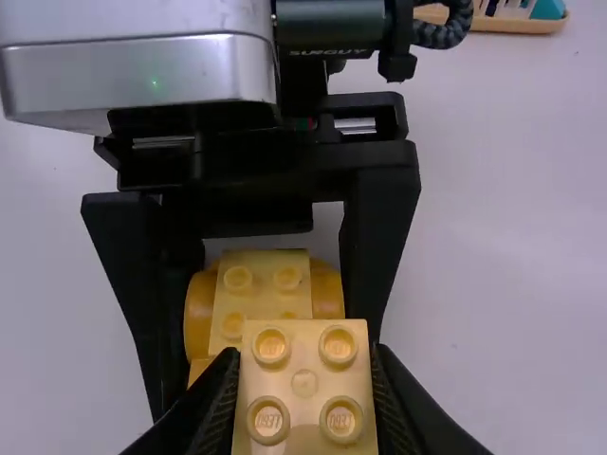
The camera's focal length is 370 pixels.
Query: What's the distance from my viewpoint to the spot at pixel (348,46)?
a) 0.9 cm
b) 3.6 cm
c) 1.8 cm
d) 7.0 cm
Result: d
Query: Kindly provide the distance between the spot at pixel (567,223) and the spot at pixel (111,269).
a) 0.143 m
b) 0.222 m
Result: b
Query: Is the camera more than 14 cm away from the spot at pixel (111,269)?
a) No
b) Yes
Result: a
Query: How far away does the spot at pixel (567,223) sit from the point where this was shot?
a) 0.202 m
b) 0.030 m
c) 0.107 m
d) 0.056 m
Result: a
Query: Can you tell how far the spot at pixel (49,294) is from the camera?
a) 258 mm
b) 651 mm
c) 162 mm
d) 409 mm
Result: c
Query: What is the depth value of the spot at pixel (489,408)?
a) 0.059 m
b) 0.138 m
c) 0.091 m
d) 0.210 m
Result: b
